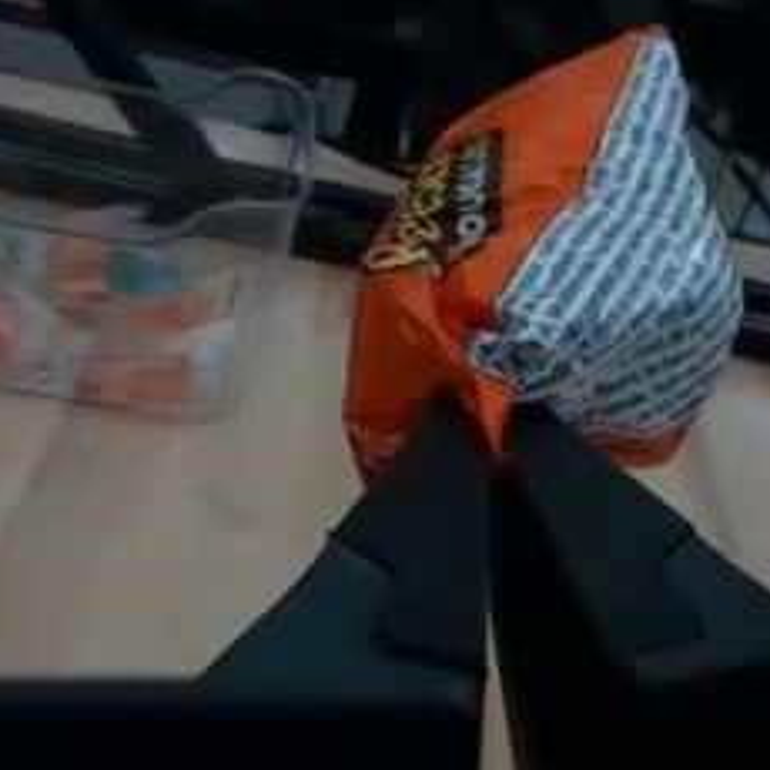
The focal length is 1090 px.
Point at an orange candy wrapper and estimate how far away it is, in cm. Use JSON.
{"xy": [554, 289], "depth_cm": 10.8}
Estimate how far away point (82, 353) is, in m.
0.454
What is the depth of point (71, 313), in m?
0.444
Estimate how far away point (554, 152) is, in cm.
12.1
